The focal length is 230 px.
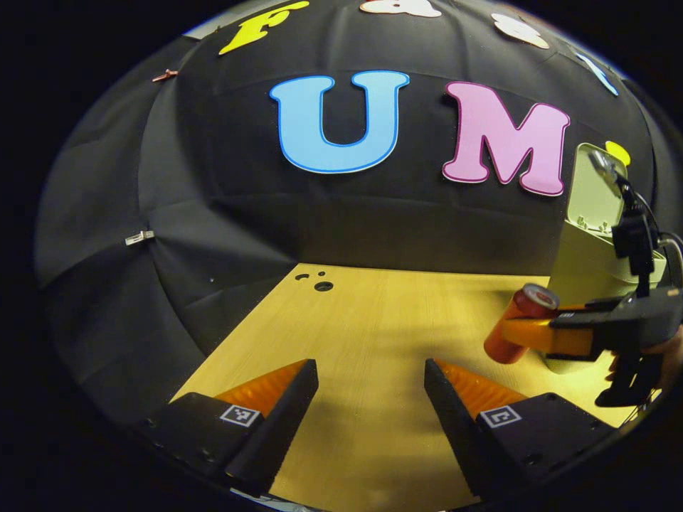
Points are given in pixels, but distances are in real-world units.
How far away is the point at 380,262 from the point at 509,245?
0.397 meters

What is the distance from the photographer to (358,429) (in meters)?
0.239

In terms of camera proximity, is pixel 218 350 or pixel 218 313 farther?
pixel 218 313

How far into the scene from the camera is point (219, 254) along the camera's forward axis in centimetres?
68.6

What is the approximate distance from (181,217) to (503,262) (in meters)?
1.008

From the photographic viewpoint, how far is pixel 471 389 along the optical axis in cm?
9.1

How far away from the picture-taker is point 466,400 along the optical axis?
82mm

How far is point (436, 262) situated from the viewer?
2.077 feet

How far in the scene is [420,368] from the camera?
344mm

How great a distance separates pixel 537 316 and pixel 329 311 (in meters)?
0.446

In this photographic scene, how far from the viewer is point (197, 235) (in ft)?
2.054

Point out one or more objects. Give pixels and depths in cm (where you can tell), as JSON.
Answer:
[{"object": "bin", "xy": [588, 270]}, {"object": "bare desktop", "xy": [380, 313], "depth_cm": 51.4}, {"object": "pop can", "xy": [501, 343]}]

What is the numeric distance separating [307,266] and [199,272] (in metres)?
0.382

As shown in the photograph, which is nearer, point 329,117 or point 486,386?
point 486,386

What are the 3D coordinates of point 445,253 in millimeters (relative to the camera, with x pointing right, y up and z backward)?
(296, 10, -606)

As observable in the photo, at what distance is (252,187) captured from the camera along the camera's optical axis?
1.916 ft

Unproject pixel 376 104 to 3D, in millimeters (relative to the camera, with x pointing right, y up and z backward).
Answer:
(64, 389, -405)

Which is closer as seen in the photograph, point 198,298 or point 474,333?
point 474,333
